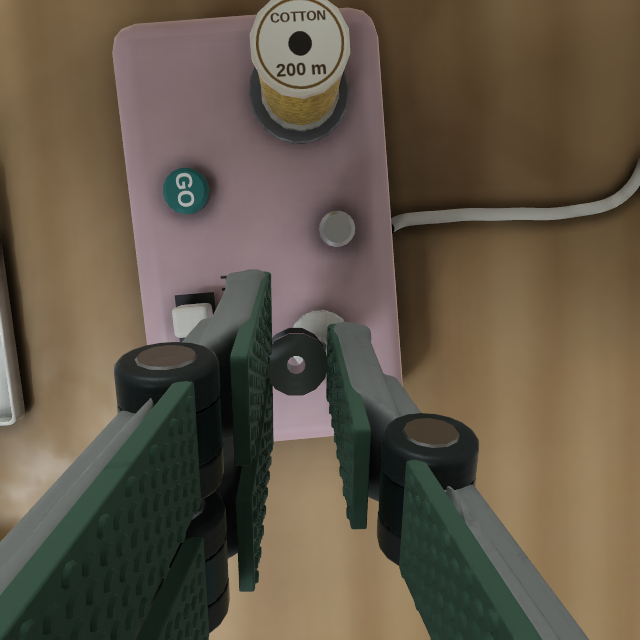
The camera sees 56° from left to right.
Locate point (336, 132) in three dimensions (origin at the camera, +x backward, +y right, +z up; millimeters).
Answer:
(-244, 7, 76)

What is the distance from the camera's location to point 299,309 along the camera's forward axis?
25.1 centimetres

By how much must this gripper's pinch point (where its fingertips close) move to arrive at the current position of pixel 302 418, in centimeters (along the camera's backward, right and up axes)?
(-8.2, -0.2, -2.1)

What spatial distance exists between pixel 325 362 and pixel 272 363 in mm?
17

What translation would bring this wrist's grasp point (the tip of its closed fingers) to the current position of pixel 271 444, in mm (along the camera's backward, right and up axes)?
(-19, -10, -19)

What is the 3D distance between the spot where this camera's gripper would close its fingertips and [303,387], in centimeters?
1.9

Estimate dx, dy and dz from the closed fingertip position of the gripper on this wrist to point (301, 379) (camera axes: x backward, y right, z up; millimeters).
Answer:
(-19, 0, 2)

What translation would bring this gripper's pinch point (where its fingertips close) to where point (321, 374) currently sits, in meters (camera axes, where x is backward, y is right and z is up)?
(-0.019, 0.006, 0.003)

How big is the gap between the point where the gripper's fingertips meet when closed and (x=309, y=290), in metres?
0.08

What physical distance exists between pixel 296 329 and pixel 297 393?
2.2 centimetres

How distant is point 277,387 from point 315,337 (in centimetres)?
2.2

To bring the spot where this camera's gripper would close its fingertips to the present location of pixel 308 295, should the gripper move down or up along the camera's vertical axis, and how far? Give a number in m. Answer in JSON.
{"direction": "up", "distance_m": 0.031}

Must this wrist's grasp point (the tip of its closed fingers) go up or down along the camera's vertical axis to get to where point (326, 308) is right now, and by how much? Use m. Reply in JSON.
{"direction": "up", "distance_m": 0.025}

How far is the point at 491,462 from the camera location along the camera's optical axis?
0.32 metres

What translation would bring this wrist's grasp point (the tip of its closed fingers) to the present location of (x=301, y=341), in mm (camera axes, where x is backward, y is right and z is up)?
(-17, 0, 14)

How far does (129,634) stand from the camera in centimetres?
8.6

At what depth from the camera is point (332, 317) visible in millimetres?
248

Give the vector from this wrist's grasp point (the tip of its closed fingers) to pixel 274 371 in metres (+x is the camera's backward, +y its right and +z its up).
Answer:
(-0.018, -0.009, 0.004)

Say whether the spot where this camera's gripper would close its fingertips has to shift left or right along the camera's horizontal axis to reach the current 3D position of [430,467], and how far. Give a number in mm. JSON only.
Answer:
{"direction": "right", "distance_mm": 27}

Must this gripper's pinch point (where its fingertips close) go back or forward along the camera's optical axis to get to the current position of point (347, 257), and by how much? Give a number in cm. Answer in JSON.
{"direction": "forward", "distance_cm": 7.5}
